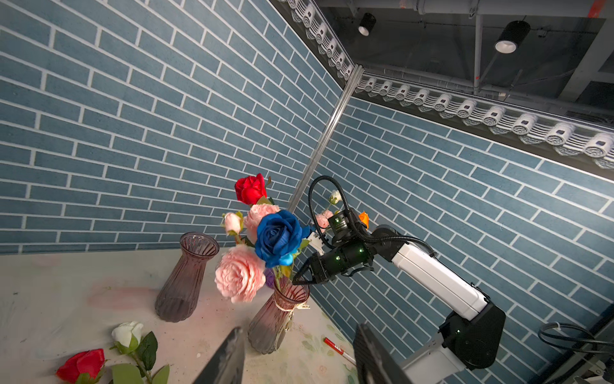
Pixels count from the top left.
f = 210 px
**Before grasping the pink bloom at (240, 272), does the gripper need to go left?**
Yes

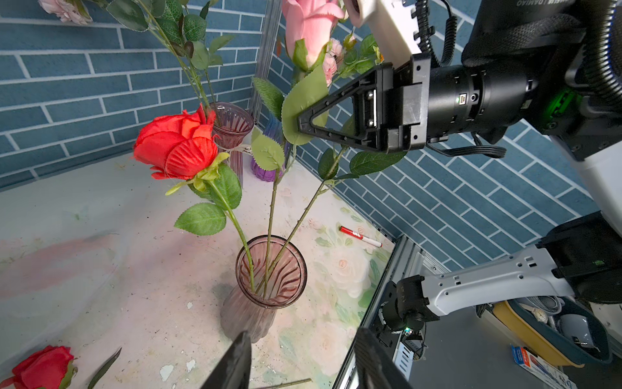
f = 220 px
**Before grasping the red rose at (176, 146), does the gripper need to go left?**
Yes

